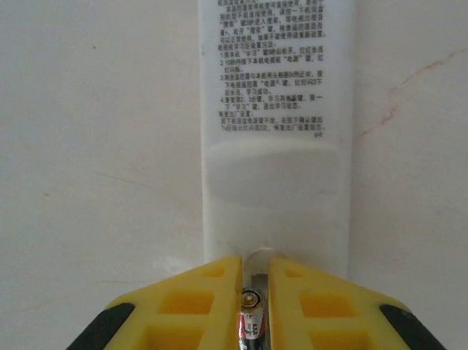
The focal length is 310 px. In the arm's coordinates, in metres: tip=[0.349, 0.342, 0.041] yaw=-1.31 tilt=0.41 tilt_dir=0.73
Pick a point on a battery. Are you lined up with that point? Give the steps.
Battery: pixel (253, 310)
Where the gripper would land: (257, 266)
Offset right in the image ≈ 0.000 m
Offset up in the image ≈ -0.012 m
Image right, in the arm's axes = (cos(yaw), sin(yaw)) = (cos(-1.31), sin(-1.31)) = (0.258, -0.966)
Image up, in the arm's axes = (-sin(yaw), cos(yaw)) = (0.966, 0.258)
Move = offset right · image right + offset up · image up = 0.000 · (0.258, -0.966) + (-0.012) · (0.966, 0.258) = (-0.012, -0.003) m
Goal = tip + move = (0.349, 0.342) + (-0.012, -0.003) = (0.337, 0.339) m
Length of the move = √((-0.012)² + (-0.003)²) = 0.012 m
Lined up (within 0.02 m)? 0.012 < 0.02, so yes
